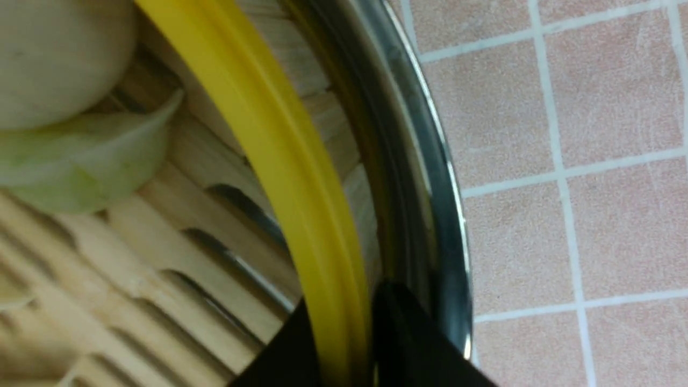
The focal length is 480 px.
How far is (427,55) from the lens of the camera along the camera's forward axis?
15.4cm

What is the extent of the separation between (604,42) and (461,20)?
0.140 ft

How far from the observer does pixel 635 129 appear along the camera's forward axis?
0.482ft

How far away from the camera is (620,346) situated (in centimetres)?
15.6

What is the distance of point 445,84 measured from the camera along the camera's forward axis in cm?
15.4

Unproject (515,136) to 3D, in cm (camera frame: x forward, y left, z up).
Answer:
(15.3, -5.3, 2.0)

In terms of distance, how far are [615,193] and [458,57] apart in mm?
64

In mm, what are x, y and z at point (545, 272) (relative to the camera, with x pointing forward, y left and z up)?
(156, -64, -23)

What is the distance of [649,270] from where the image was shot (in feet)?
0.497

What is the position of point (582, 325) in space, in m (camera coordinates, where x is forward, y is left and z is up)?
(0.157, -0.076, -0.041)

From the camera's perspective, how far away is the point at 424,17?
0.153m

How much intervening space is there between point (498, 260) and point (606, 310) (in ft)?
0.121

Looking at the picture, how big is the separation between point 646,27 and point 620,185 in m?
0.047

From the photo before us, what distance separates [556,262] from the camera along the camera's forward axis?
15.6cm

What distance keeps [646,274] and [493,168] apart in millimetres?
57

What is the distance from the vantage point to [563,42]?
0.147 meters

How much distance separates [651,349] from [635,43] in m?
0.095

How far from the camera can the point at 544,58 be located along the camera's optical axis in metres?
0.149
